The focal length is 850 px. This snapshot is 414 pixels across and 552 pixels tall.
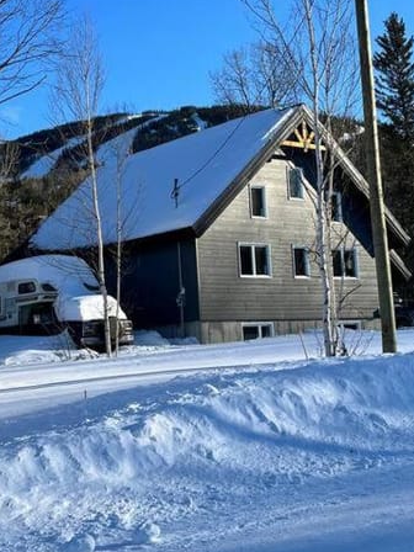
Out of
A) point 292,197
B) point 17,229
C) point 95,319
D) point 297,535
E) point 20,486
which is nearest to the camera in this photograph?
point 297,535

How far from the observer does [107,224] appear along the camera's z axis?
3147cm

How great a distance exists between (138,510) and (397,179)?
4443 centimetres

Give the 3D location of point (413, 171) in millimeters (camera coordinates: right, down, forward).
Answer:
(11791, -5952, 48518)

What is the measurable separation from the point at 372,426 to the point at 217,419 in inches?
63.0

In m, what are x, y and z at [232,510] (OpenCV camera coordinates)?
(0.19, 1.75, 6.42)

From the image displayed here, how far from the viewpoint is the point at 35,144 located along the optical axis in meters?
10.8

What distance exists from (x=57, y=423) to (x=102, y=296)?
1612cm

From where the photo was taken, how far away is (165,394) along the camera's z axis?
954 centimetres

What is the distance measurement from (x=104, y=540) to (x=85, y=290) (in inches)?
859

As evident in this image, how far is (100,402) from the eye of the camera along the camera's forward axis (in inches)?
394

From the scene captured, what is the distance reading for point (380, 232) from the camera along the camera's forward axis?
1232cm

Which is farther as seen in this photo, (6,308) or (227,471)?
(6,308)

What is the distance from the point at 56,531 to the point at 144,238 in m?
23.4

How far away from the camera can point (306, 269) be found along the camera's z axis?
3169 cm

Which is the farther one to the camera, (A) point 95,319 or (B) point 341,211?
(B) point 341,211

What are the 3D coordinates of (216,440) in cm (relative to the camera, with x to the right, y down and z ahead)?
(8, 151, 784)

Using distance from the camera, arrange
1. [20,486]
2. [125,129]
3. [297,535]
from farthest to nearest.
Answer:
1. [125,129]
2. [20,486]
3. [297,535]

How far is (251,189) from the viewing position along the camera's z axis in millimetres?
30421

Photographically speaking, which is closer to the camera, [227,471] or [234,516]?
[234,516]

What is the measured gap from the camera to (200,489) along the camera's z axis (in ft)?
22.8

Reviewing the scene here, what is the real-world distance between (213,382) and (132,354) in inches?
519

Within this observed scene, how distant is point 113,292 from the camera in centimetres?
3114
